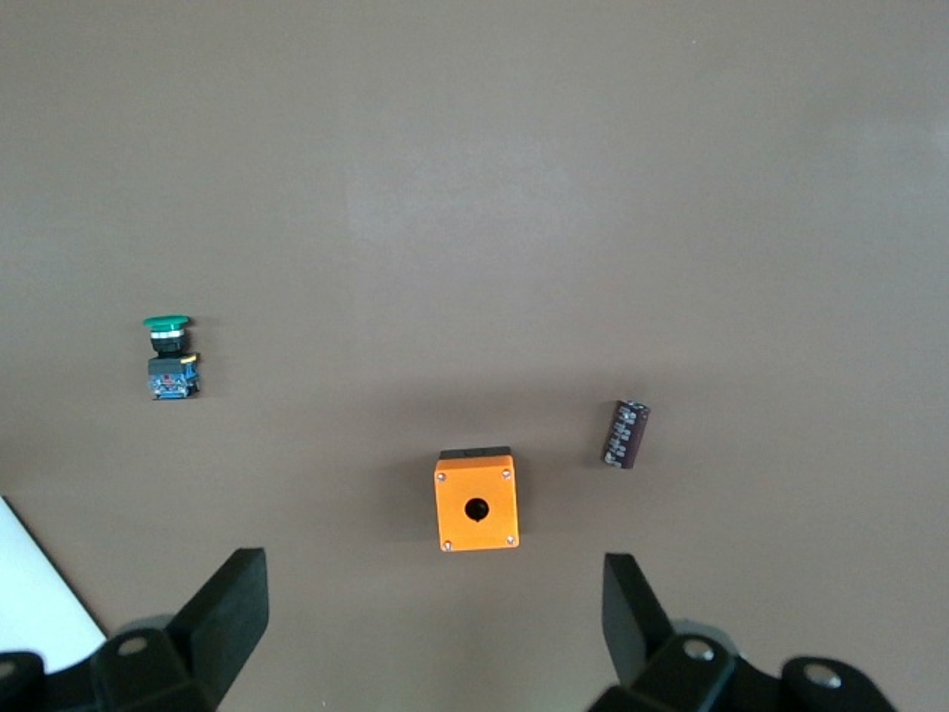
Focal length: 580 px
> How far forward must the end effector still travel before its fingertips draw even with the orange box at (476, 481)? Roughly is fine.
35 cm
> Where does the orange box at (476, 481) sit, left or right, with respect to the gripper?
right
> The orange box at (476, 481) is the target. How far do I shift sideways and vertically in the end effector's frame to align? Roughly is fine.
1 cm to the right, 9 cm down
